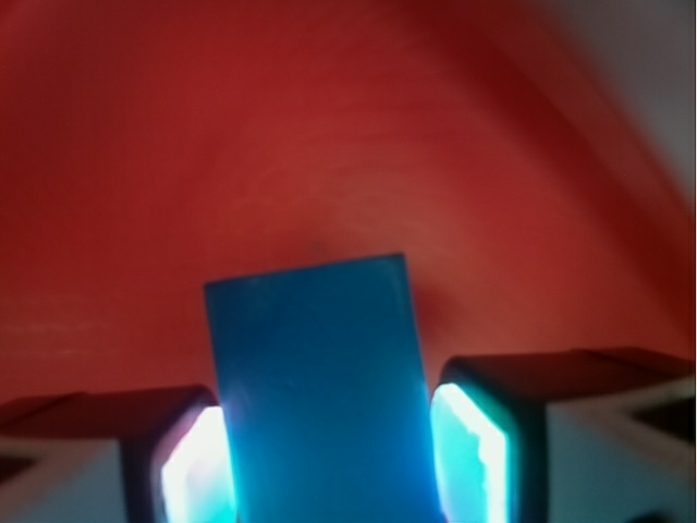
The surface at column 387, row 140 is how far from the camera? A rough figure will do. I'd say 5 inches.
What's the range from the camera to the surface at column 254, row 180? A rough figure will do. Estimated at 5 inches.
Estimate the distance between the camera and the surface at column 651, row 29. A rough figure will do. Its depth is about 5 inches.
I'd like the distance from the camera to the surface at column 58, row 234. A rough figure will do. It's roughly 5 inches from the lens.
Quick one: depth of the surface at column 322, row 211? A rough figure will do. About 5 inches from the camera.
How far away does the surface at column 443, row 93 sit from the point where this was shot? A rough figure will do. Roughly 5 inches from the viewpoint.
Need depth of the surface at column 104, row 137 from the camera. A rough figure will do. That's 5 inches.
